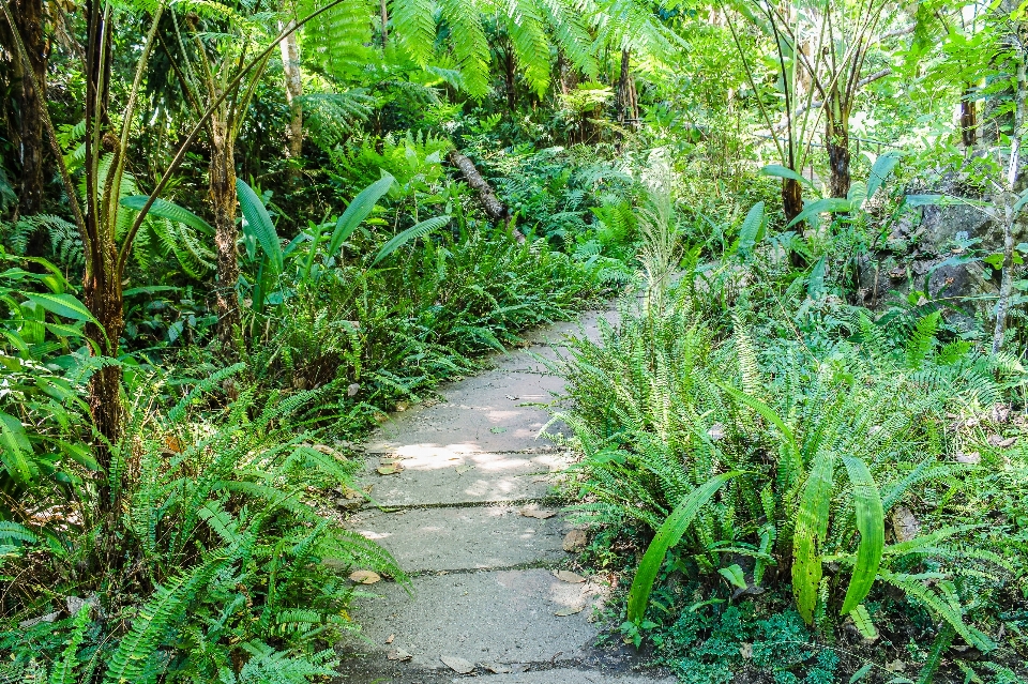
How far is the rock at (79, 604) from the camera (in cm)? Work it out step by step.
Edges: (66, 606), (99, 605)
True span ≈ 8.7 cm
Apparent span = √((99 - 66)² + (606 - 605)²) = 33 px
Focal length ≈ 680 px
Depth = focal length × true span / apparent span = 680 × 8.7 / 33 = 179.3 cm
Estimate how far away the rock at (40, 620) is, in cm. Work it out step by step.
Edges: (19, 626), (61, 613)
True span ≈ 11.7 cm
Apparent span = √((61 - 19)² + (626 - 613)²) = 44 px
Depth = focal length × true span / apparent span = 680 × 11.7 / 44 = 180.8 cm
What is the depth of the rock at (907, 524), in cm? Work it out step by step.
Edges: (905, 506), (905, 541)
True span ≈ 11.6 cm
Apparent span = 541 - 506 = 35 px
Depth = focal length × true span / apparent span = 680 × 11.6 / 35 = 225.4 cm
